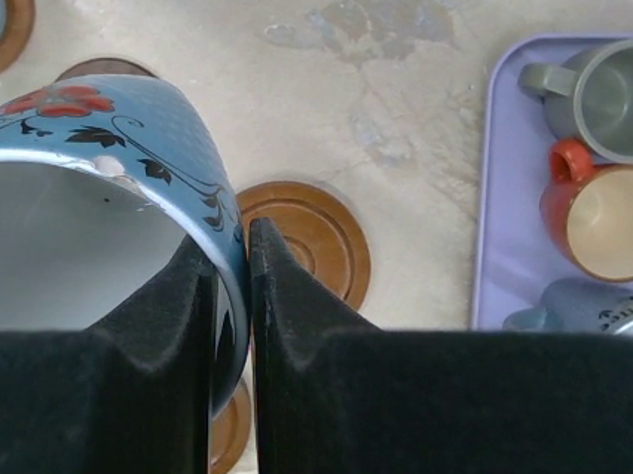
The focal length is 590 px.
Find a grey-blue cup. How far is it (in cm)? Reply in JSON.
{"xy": [574, 305], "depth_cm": 33.2}
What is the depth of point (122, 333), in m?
0.077
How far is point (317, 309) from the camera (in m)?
0.087
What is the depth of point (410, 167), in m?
0.370
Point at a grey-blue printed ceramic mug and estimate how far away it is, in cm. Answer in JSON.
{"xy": [36, 217], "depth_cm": 17.8}
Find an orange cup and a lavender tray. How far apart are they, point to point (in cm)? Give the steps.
Orange cup: at (612, 217), depth: about 31.7 cm
Lavender tray: at (517, 257), depth: about 37.2 cm
Offset in the image plane: about 4.0 cm
Depth offset = 37.2 - 31.7 = 5.5 cm
Total distance = sqrt(offset in the image plane^2 + depth offset^2) = sqrt(4.0^2 + 5.5^2) = 6.8 cm
